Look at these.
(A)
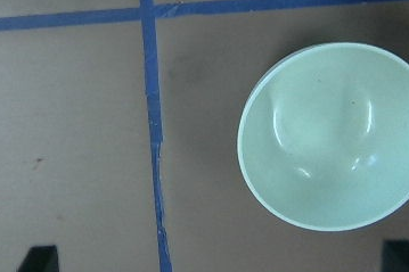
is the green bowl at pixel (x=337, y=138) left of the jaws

no

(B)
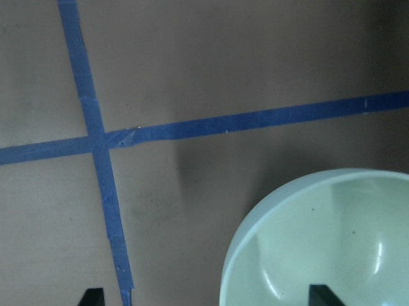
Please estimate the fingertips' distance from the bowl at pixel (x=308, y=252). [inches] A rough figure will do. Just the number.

4

